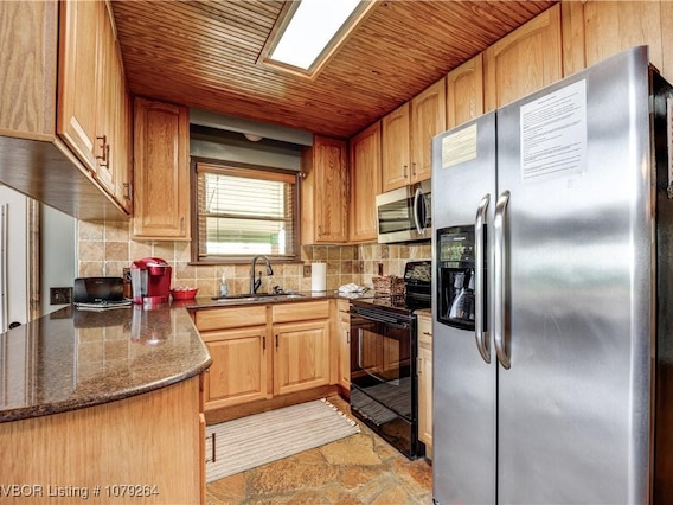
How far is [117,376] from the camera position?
0.87 m

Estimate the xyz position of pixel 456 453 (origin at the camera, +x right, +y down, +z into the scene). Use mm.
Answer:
(514, 854, 1424)

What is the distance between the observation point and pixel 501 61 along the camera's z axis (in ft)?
5.93

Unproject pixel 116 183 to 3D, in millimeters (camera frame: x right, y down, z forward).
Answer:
(-1173, -372, 1890)

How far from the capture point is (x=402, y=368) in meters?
2.08

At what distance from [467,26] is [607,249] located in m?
1.42

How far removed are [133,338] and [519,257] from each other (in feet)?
4.74

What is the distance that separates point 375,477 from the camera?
6.06 ft

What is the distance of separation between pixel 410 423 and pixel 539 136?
66.2 inches

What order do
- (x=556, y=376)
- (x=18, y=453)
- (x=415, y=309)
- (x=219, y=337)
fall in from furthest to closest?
1. (x=219, y=337)
2. (x=415, y=309)
3. (x=556, y=376)
4. (x=18, y=453)

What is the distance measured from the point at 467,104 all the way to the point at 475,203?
0.99 meters

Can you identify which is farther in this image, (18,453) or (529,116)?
(529,116)

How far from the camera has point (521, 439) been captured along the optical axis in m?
1.16

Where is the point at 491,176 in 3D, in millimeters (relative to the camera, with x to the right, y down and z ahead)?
(600, -295, 1288)

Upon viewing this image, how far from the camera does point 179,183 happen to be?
8.87 ft

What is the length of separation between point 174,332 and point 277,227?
2.05 meters

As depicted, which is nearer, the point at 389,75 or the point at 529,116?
the point at 529,116

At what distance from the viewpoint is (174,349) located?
1146 mm

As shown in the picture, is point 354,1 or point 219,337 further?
point 219,337

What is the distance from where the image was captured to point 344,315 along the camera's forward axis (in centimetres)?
282

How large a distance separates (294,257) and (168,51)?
1.92m

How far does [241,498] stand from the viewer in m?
1.73

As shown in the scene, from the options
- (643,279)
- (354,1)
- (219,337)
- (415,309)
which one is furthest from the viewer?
(219,337)
